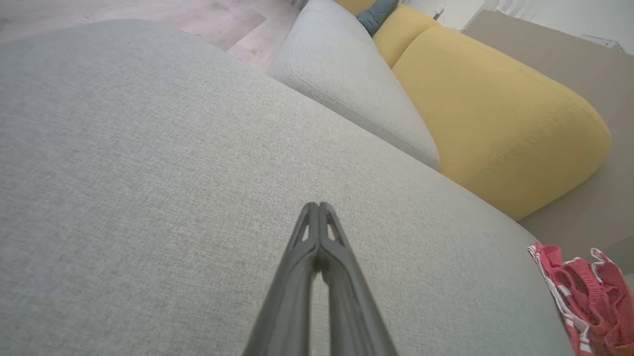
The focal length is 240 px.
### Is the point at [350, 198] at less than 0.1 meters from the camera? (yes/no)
No

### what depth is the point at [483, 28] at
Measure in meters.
The point at [483, 28] sits about 1.373 meters away.

